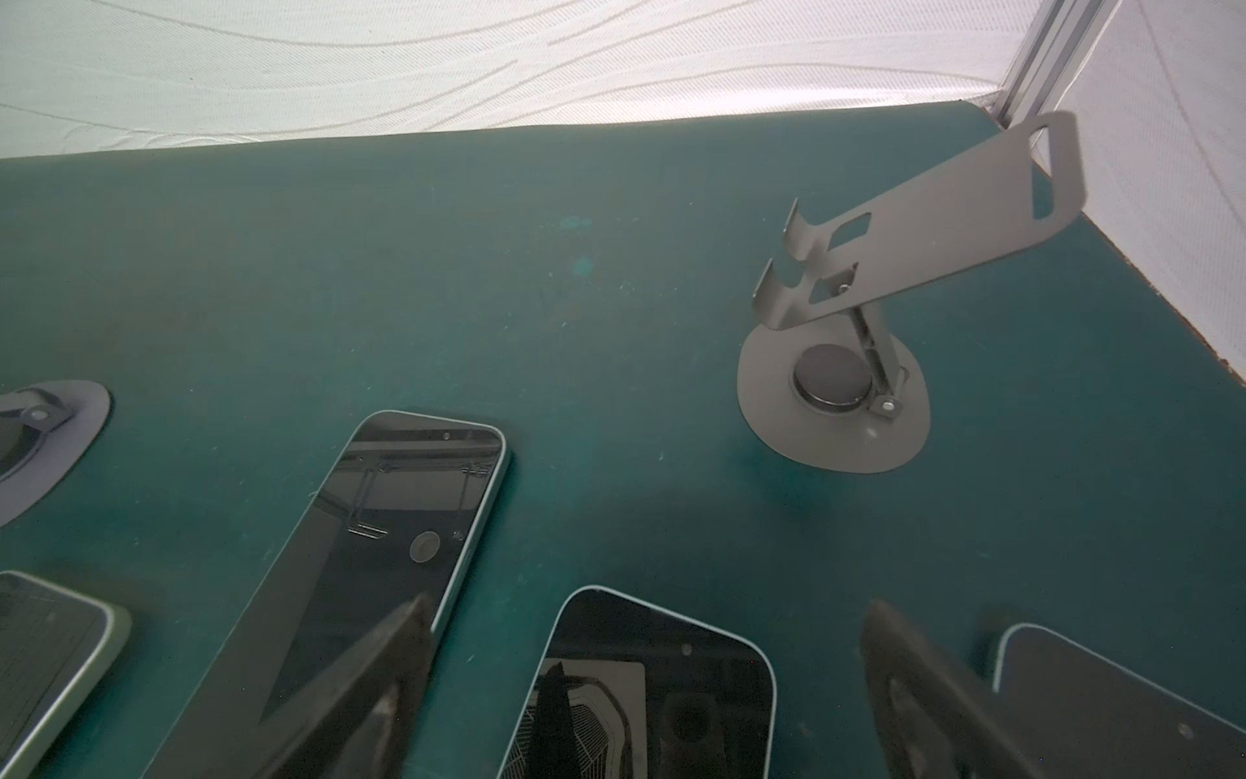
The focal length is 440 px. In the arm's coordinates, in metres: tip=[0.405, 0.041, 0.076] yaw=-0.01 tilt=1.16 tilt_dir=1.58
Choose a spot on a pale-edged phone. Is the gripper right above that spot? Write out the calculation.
Pale-edged phone: at (647, 696)
Spot straight below the gripper: (650, 675)
Gap right in the picture ~ -0.001 m
Gap up in the picture ~ -0.005 m
Picture right, in the arm's axes = (cos(yaw), sin(yaw)) = (cos(-0.01), sin(-0.01)) = (1.000, -0.010)
Picture up, in the arm's axes = (-sin(yaw), cos(yaw)) = (0.010, 1.000)
Move = gap right * picture right + gap up * picture up = -0.001 * (1.000, -0.010) + (-0.005) * (0.010, 1.000) = (-0.001, -0.005) m
Goal = tip + move = (0.405, 0.041) + (-0.001, -0.005) = (0.404, 0.036) m
Length of the move = sqrt((-0.001)**2 + (-0.005)**2) = 0.005 m
Lined up (within 0.02 m)? 0.005 < 0.02, so yes
